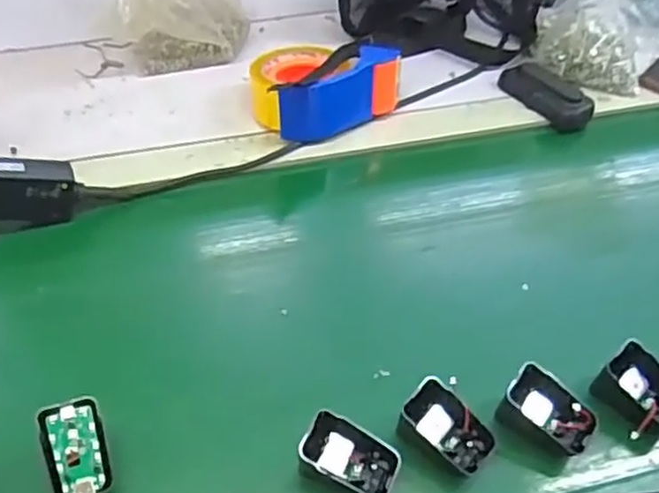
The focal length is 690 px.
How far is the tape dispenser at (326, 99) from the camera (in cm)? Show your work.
Edge pixels: (254, 111), (400, 58)
True span ≈ 16.7 cm
Apparent span = √((400 − 254)² + (111 − 58)²) = 155 px
Distance from the camera = focal length × true span ÷ apparent span = 690 × 16.7 ÷ 155 = 74.3 cm
